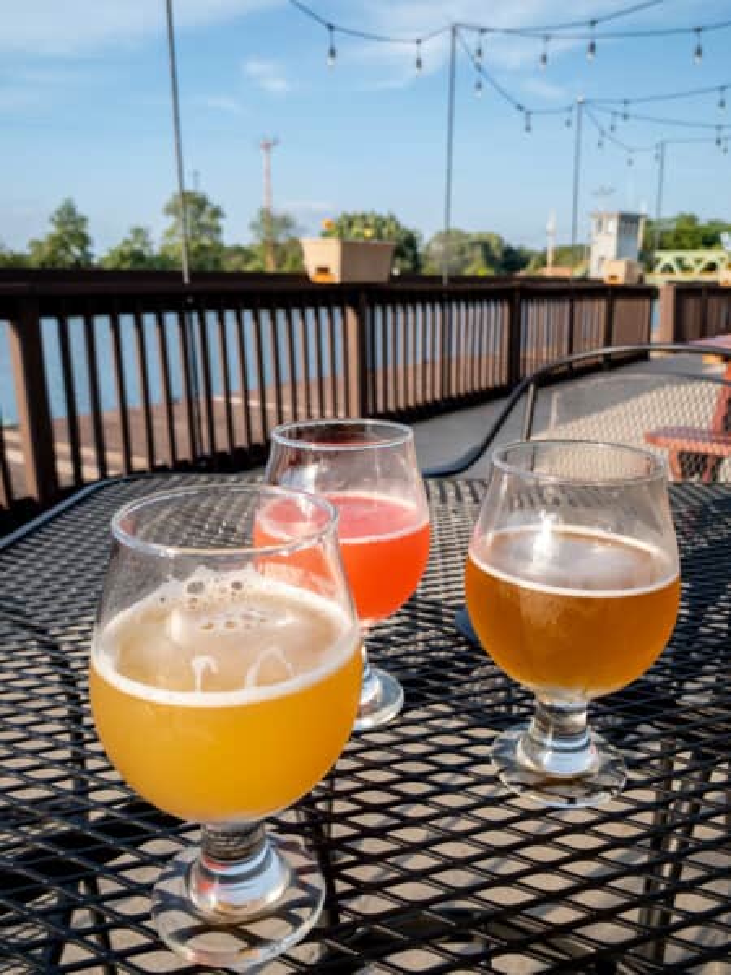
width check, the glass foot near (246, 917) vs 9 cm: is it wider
no
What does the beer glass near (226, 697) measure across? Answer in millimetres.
91
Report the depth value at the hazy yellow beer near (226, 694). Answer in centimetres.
32.8
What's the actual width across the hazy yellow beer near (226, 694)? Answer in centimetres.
9.2
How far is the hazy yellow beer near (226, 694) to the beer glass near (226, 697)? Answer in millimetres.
1
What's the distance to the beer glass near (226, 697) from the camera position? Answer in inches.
12.9
